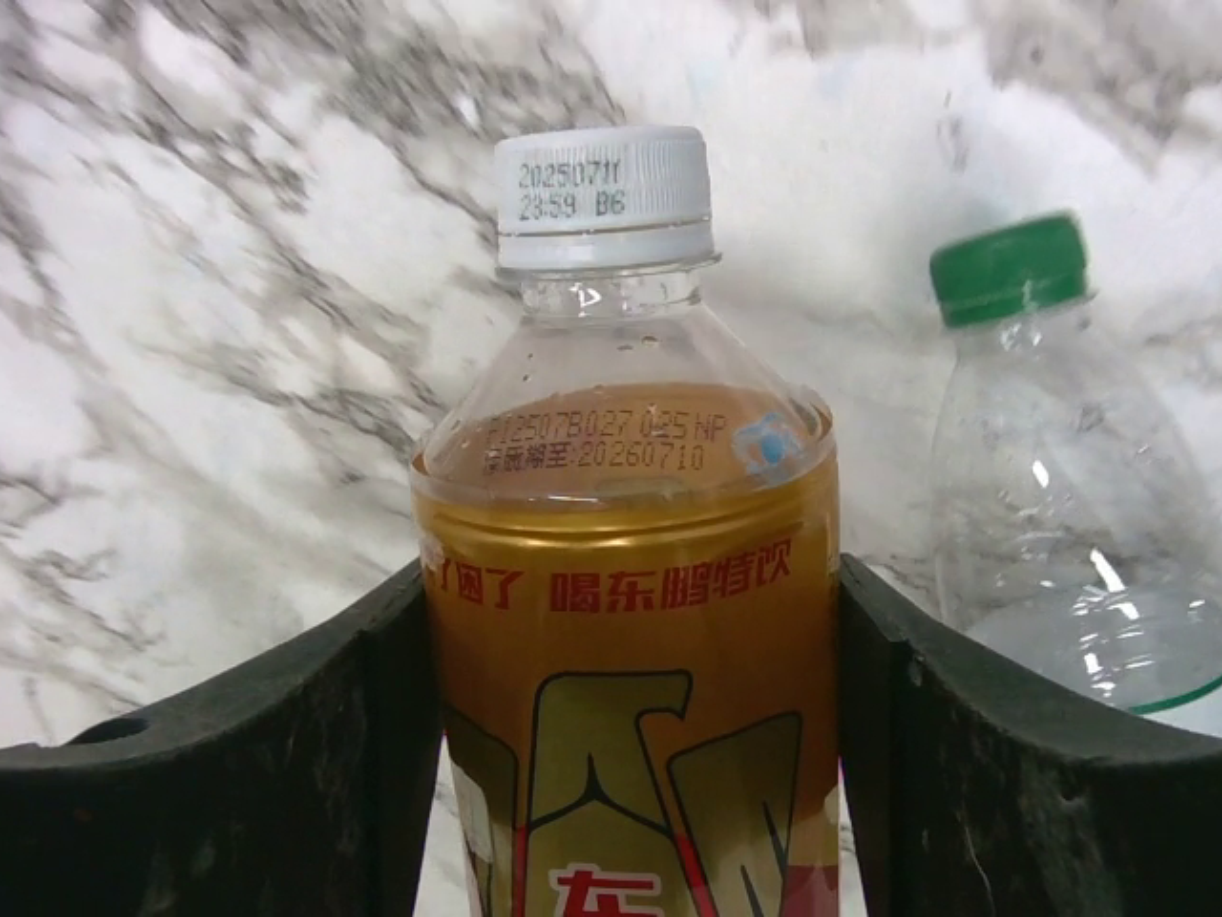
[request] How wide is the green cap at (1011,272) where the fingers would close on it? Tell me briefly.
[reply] Best guess: 1.8 cm.
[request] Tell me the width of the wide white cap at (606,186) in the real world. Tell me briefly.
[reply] I'd put it at 1.7 cm.
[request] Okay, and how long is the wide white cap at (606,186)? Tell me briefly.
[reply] around 2.8 cm
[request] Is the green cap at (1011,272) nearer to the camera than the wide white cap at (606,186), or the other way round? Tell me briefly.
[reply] The wide white cap, by the look of it.
